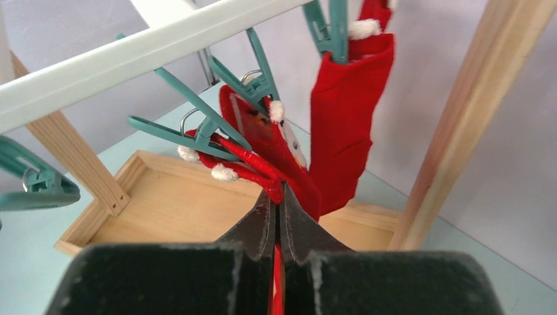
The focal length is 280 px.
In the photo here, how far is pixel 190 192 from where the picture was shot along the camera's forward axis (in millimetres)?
592

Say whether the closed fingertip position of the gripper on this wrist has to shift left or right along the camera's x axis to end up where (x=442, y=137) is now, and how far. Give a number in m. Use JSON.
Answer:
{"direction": "right", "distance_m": 0.120}

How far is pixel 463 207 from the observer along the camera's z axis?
45.3cm

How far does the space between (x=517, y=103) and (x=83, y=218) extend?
2.253ft

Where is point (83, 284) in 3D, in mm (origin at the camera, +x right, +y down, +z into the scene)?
(-22, 14, 31)

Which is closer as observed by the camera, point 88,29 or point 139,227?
point 139,227

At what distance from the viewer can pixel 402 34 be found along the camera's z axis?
0.359 metres

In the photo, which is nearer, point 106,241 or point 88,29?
point 106,241

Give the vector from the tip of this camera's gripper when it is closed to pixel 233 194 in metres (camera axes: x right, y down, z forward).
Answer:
(-0.095, 0.058, 0.427)

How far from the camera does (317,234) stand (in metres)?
0.082

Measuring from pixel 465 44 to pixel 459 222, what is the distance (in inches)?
11.99

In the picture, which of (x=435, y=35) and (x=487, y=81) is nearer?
(x=487, y=81)

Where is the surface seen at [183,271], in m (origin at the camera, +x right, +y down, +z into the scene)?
(-0.011, 0.013, 0.032)

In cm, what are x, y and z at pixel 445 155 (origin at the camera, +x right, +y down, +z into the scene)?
(11.5, -0.1, 19.6)

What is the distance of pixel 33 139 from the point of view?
2.102 feet

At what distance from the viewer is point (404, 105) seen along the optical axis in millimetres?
421

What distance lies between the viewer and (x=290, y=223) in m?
0.091

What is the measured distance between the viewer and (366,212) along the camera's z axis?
48.4 cm

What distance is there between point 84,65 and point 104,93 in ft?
2.307

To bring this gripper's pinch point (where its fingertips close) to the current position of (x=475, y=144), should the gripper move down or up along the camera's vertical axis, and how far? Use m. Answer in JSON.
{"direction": "up", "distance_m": 0.026}

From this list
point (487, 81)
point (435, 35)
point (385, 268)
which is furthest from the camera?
point (435, 35)

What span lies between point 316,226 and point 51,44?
0.744 meters

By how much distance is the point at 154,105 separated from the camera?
0.816m

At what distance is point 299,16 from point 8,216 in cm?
73.5

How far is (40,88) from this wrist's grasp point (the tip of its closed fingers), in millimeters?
113

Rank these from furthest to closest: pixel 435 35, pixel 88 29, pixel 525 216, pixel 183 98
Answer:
pixel 183 98
pixel 88 29
pixel 525 216
pixel 435 35

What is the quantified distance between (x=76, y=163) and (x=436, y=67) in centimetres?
56.1
